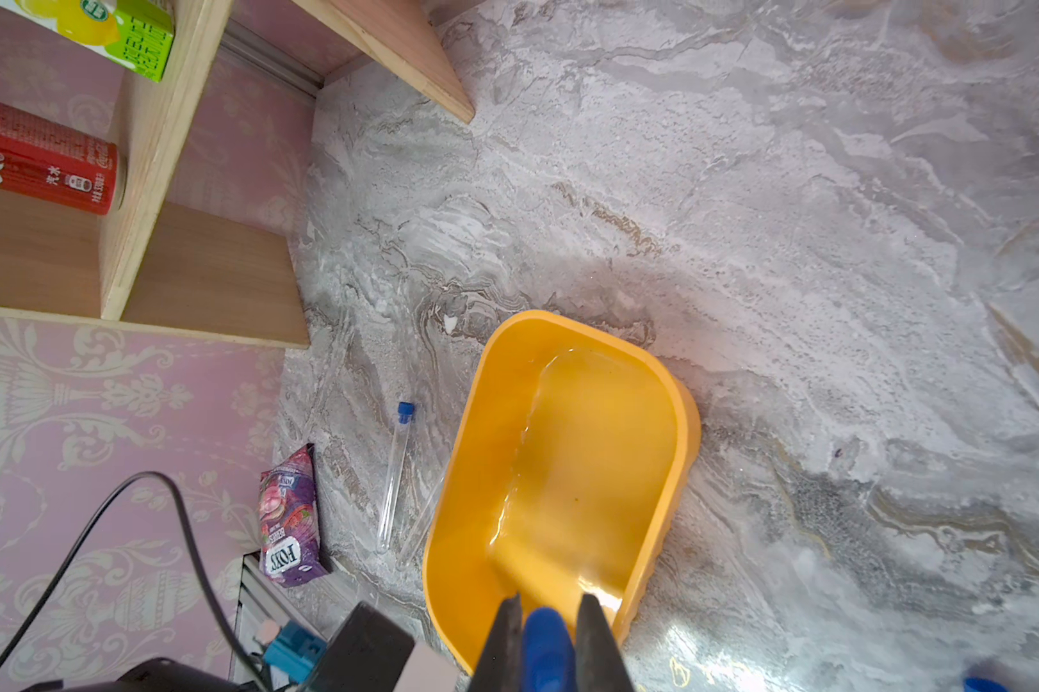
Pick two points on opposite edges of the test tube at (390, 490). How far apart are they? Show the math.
Real size: about 16.5 cm
Edges: (379, 551), (407, 402)
Apparent size = sqrt((407 - 379)^2 + (551 - 402)^2) = 152 px
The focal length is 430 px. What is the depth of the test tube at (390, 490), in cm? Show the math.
Depth = focal length * real size / apparent size = 430 * 16.5 / 152 = 46.7 cm
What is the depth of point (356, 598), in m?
0.515
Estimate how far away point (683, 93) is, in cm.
30.9
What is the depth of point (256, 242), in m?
0.651
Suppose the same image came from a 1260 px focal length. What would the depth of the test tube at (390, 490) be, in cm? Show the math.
Depth = focal length * real size / apparent size = 1260 * 16.5 / 152 = 136.8 cm
